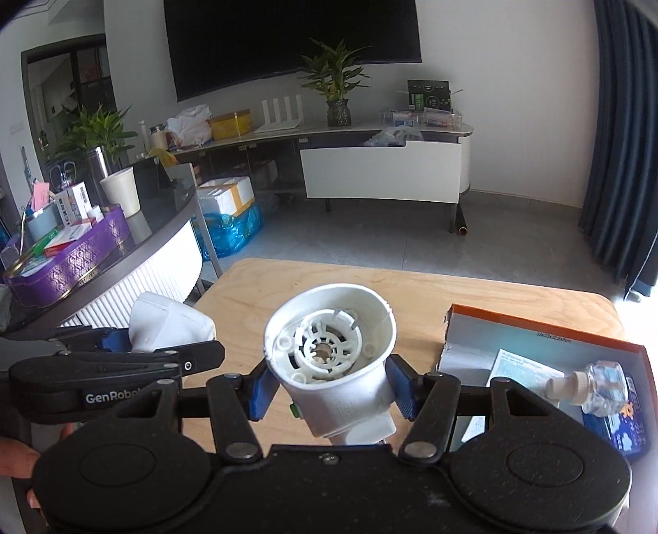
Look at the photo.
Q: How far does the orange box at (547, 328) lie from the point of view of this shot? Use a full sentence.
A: The photo places the orange box at (547, 328) at a depth of 221 mm.
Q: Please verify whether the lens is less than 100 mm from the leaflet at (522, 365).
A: no
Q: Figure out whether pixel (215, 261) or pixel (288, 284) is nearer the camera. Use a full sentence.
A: When pixel (288, 284) and pixel (215, 261) are compared by distance to the camera, the closer is pixel (288, 284).
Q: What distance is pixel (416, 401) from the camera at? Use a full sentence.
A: From the viewpoint of this photo, pixel (416, 401) is 93 mm away.
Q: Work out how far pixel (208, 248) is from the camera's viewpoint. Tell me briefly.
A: The distance between the lens and pixel (208, 248) is 734 mm.
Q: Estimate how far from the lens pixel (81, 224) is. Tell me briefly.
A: The distance from the camera to pixel (81, 224) is 422 mm.
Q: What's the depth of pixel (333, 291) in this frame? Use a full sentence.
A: From where the picture was taken, pixel (333, 291) is about 124 mm away.
